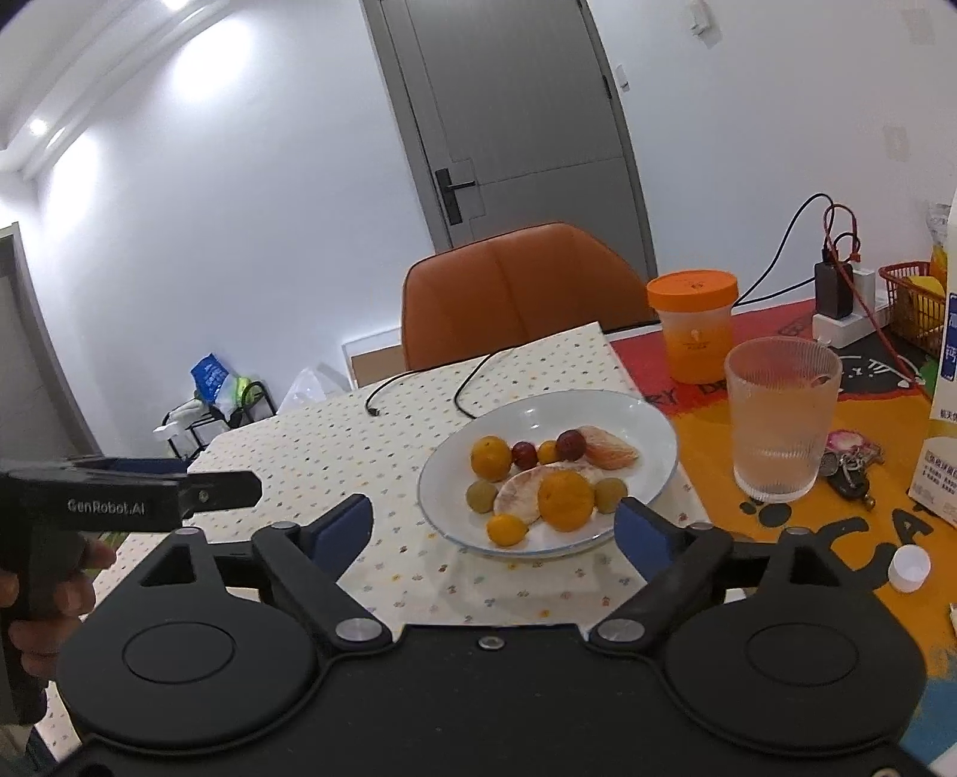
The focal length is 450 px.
[request] Turning the picture 90 degrees clockwise into portrait, which half would hold the orange-lidded jar, the top or bottom?
[reply] bottom
[request] Starting from the middle of the photo, should the arm slide right or left to avoid the orange-lidded jar?
[reply] left
